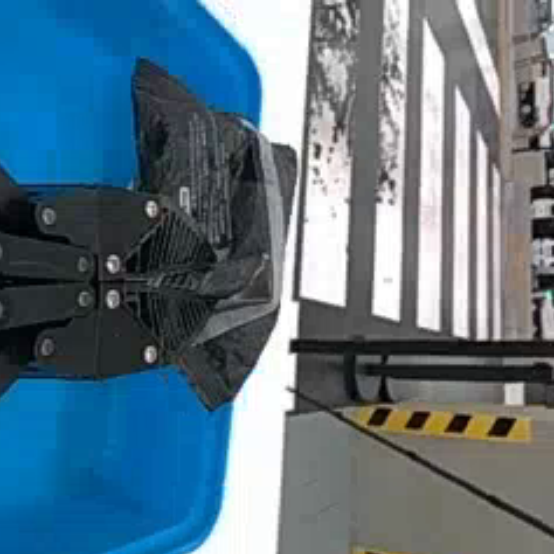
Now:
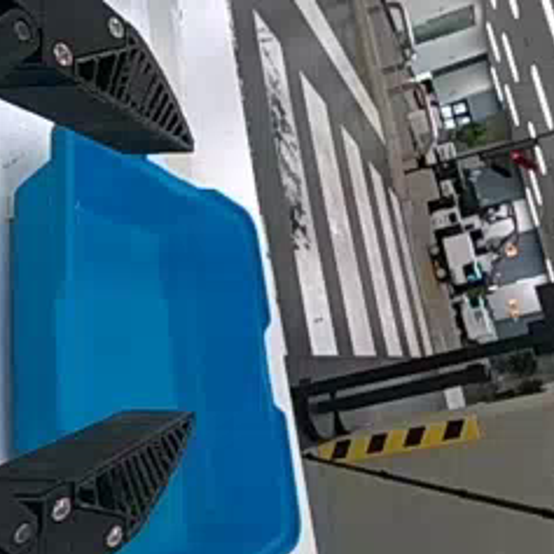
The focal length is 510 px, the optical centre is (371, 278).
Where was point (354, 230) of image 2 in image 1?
[445, 198]
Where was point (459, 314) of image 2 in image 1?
[538, 310]
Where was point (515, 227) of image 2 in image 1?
out of view
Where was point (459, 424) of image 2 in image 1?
[509, 422]
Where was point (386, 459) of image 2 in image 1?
[423, 439]
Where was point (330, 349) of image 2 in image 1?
[392, 312]
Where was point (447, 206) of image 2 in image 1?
[551, 197]
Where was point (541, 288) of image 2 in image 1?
out of view
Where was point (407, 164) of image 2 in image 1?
[518, 143]
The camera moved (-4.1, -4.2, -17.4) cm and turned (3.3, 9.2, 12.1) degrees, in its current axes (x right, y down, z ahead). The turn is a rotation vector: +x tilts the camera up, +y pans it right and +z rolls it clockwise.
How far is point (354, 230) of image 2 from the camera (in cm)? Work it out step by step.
In image 1: (445, 198)
Lens distortion: small
With the camera's turn undone = (445, 198) rotated by (-3.3, -9.2, -12.1) degrees = (348, 223)
Parallax in y = 223 - 230 = -7 px, too small to triangulate
Estimated depth ≈ 437.1 cm
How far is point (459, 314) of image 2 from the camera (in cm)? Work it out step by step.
In image 1: (538, 310)
Lens distortion: small
With the camera's turn undone = (538, 310) rotated by (-3.3, -9.2, -12.1) degrees = (458, 312)
Parallax in y = 312 - 314 = -2 px, too small to triangulate
Estimated depth ≈ 671.6 cm
